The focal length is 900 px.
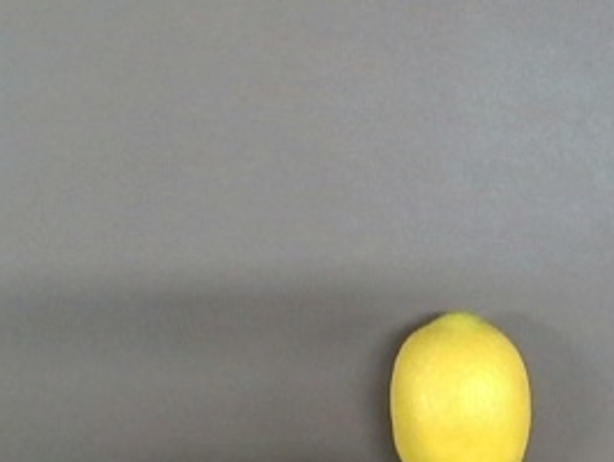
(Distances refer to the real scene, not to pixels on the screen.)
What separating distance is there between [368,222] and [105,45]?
150 mm

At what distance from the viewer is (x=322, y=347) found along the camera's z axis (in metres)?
0.444

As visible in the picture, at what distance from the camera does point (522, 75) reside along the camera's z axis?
16.60 inches

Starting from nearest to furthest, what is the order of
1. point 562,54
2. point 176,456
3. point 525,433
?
point 525,433 < point 562,54 < point 176,456

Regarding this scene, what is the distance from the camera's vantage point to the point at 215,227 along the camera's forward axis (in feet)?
1.480

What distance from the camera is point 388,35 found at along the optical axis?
0.432 meters

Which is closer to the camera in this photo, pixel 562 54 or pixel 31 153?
pixel 562 54

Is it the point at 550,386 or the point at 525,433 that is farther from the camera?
the point at 550,386

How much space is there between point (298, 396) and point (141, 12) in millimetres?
197

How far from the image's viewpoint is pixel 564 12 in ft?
1.368

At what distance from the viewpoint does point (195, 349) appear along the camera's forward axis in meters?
0.456

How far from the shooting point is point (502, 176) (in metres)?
0.425

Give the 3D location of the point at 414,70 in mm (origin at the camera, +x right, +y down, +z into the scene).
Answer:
(52, -75, 431)

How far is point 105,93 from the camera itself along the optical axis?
45.8 cm

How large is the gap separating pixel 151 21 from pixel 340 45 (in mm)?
90

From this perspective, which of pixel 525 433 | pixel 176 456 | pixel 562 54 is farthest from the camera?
pixel 176 456

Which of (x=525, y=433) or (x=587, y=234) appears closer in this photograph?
(x=525, y=433)

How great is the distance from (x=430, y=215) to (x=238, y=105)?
0.105 metres

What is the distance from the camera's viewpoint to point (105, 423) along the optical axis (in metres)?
0.465

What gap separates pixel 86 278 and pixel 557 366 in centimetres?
23.7

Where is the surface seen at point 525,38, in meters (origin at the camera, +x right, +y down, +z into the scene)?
(0.102, -0.090, 0.421)

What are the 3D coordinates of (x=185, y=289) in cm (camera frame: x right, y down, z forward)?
(-5.9, 3.0, 45.5)

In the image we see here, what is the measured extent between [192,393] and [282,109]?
14.7 cm
